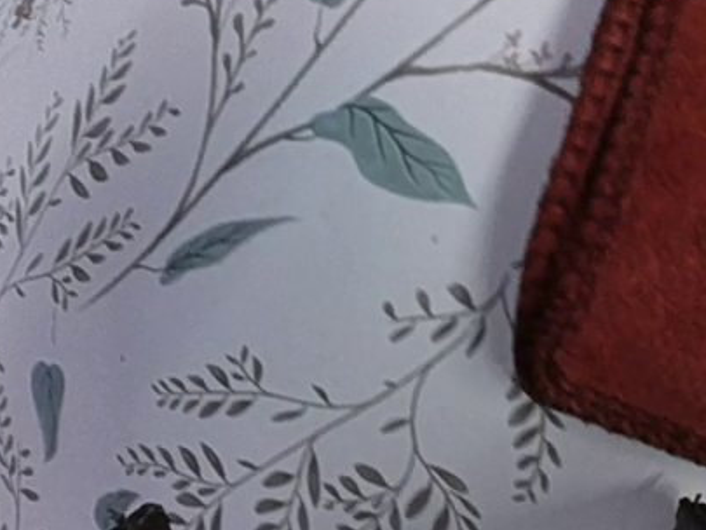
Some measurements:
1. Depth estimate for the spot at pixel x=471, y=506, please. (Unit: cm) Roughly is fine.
It's 11cm away.
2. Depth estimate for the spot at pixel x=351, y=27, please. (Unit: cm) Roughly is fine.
It's 13cm away.
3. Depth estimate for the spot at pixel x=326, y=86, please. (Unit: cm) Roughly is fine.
It's 13cm away.
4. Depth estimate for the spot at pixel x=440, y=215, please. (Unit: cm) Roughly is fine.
It's 11cm away.
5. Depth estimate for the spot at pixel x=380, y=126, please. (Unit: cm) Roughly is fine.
It's 12cm away.
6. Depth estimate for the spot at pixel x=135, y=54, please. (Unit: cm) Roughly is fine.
It's 16cm away.
